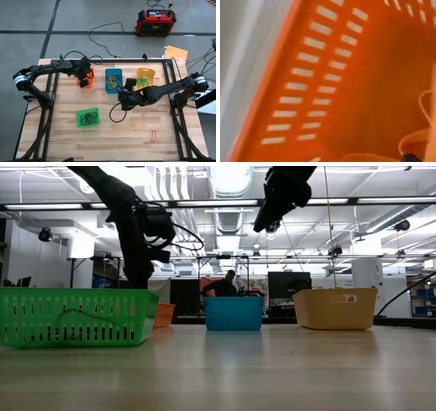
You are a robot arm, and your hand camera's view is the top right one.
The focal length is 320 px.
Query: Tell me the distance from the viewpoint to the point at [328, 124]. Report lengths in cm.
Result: Around 18.3cm.
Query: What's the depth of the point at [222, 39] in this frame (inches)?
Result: Around 8.6in.
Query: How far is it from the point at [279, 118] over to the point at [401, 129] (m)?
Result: Around 0.063m.
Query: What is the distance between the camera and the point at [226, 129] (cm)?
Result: Around 21.8cm.
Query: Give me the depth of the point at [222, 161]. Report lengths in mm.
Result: Around 220mm.
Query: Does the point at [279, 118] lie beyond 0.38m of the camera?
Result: No.
